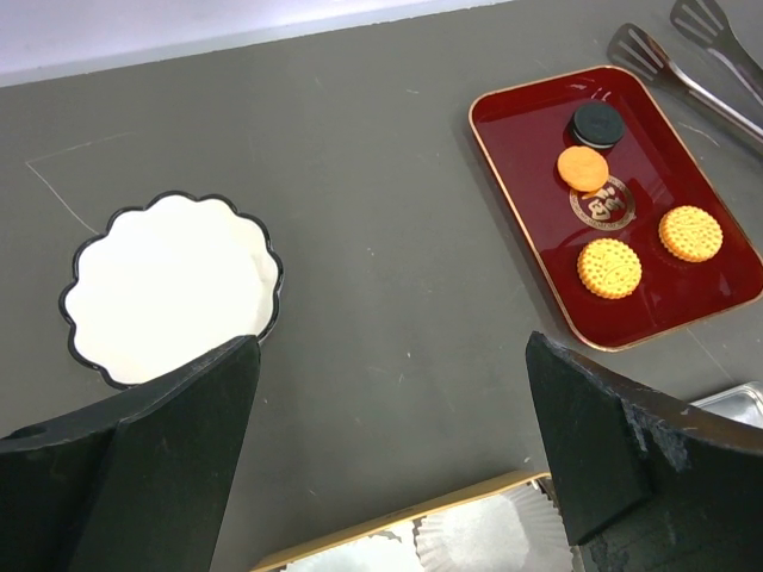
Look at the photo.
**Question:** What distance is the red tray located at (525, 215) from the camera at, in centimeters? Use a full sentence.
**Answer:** The red tray located at (525, 215) lies at roughly 37.9 centimeters from the camera.

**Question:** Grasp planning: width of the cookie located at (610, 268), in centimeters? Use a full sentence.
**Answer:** To fit around the cookie located at (610, 268), the fingers should spread 4.9 centimeters.

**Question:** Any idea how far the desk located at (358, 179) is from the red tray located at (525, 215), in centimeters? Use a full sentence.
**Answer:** The straight-line distance between the desk located at (358, 179) and the red tray located at (525, 215) is 14.0 centimeters.

